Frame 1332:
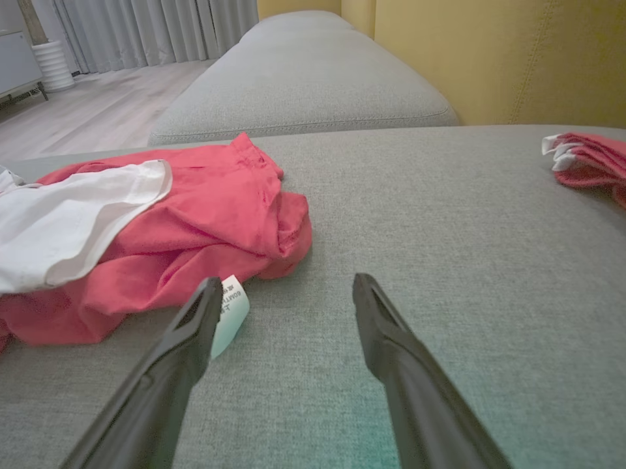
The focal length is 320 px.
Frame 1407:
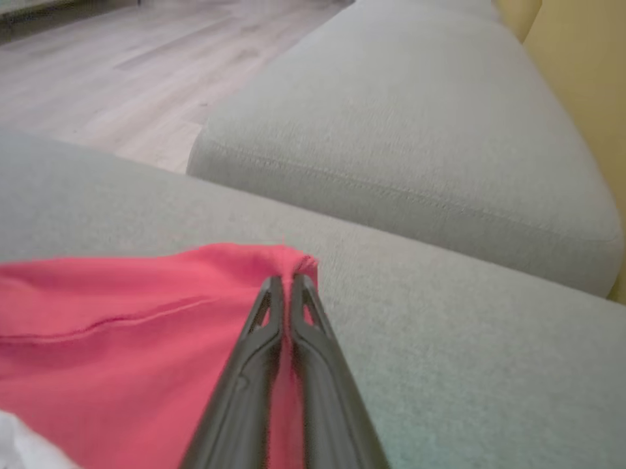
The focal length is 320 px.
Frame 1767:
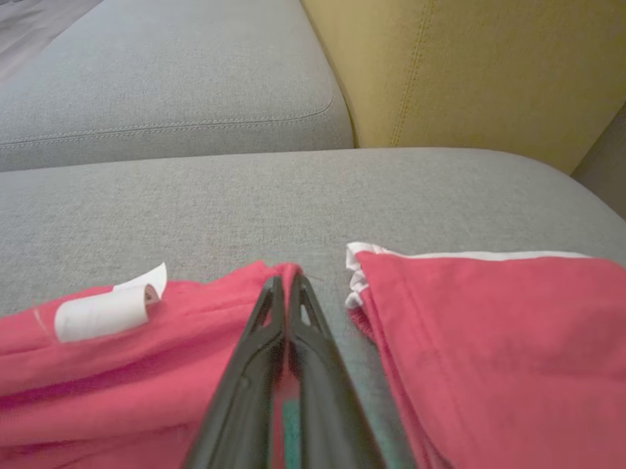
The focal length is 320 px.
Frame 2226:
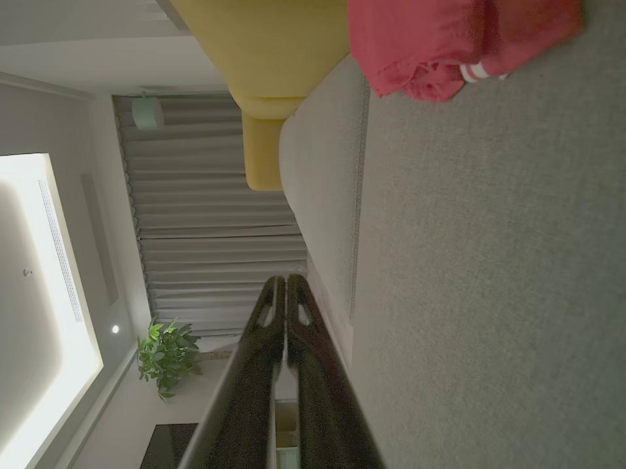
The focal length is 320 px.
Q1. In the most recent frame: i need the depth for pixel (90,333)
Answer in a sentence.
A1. The camera depth at pixel (90,333) is 117.2 inches.

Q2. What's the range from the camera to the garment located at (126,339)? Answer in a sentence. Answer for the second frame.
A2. The estimated depth of the garment located at (126,339) from the camera is 5.4 inches.

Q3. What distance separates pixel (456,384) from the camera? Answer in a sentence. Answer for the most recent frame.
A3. Pixel (456,384) appears at a camera distance of 7.6 inches.

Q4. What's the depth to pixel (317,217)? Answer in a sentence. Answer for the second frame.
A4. The camera is separated from pixel (317,217) by 10.8 inches.

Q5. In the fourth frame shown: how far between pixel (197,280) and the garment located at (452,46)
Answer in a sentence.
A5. A straight line from pixel (197,280) to the garment located at (452,46) would be 162.3 inches long.

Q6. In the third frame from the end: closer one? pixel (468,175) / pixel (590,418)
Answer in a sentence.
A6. Pixel (468,175) and pixel (590,418) differ in depth, and the closer of them is pixel (590,418).

